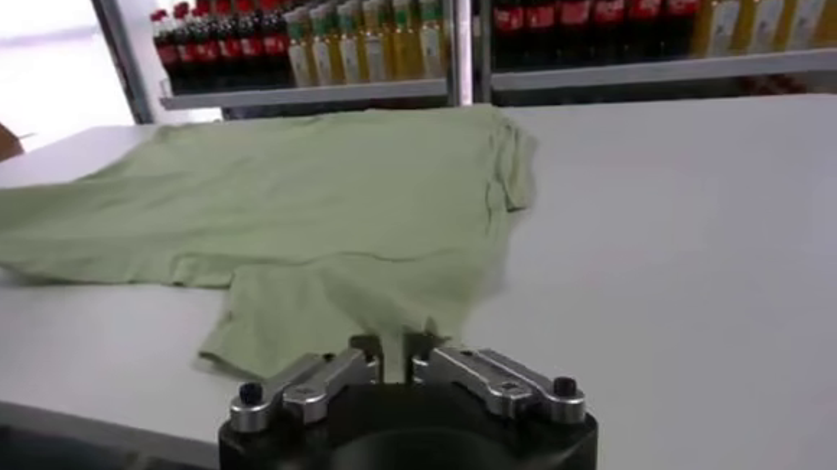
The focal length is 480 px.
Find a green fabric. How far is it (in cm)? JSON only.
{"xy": [335, 212], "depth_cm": 45.7}
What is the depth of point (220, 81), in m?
1.39
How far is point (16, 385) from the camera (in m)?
0.30
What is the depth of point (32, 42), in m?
2.28
